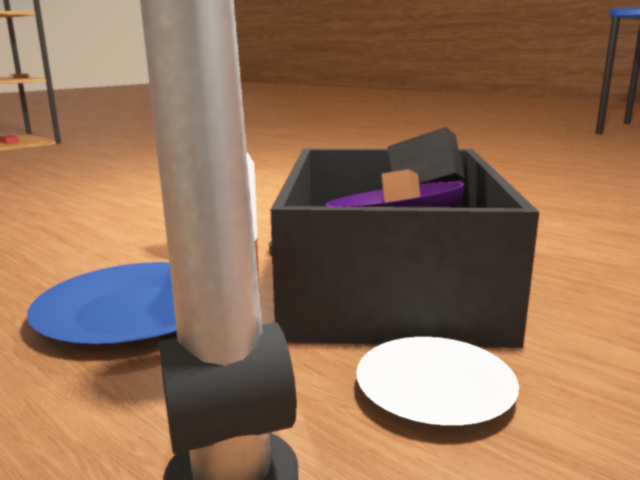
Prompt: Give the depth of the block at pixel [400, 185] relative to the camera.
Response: 847 millimeters.

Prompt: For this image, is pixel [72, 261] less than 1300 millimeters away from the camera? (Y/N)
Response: Y.

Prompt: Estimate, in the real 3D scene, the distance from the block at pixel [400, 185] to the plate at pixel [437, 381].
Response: 327 millimeters.

